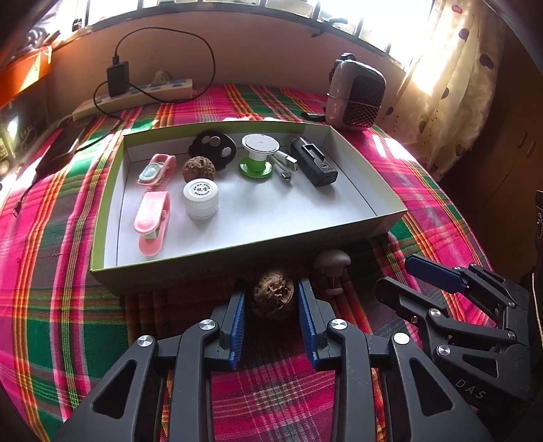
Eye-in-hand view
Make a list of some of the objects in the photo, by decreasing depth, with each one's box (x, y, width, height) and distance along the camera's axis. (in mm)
black plastic device: [301, 112, 25, 10], 325 mm
white power strip: [72, 79, 121, 42], 285 mm
grey portable speaker: [325, 54, 61, 75], 261 mm
black plastic device: [290, 136, 48, 51], 200 mm
shallow white green box: [91, 121, 315, 174], 160 mm
pink plastic clip: [138, 154, 38, 37], 153 mm
white round container: [183, 178, 36, 41], 141 mm
grey mushroom-shaped knob: [313, 249, 38, 47], 128 mm
pink plastic clip: [134, 191, 36, 65], 111 mm

